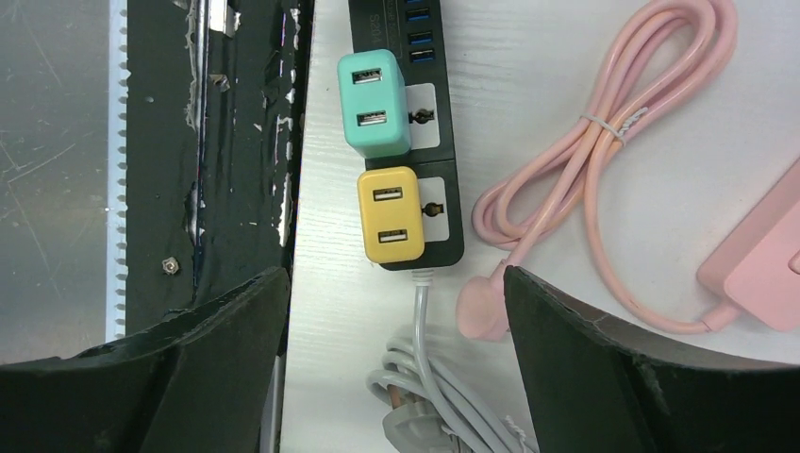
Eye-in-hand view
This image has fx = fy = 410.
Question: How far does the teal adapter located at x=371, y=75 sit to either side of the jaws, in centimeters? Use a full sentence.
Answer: To be in line with the teal adapter located at x=371, y=75, the fingertips should slide 1.0 cm left.

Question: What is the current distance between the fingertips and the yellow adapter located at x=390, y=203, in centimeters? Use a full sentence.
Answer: Right now, the yellow adapter located at x=390, y=203 is 3.5 cm from the gripper tips.

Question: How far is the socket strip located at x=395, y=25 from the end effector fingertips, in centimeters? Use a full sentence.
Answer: The straight-line distance between the gripper tips and the socket strip located at x=395, y=25 is 13.9 cm.

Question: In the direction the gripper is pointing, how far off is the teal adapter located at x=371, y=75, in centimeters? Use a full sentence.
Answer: Looking down the gripper's axis, the fingertips are behind the teal adapter located at x=371, y=75 by 7.8 cm.

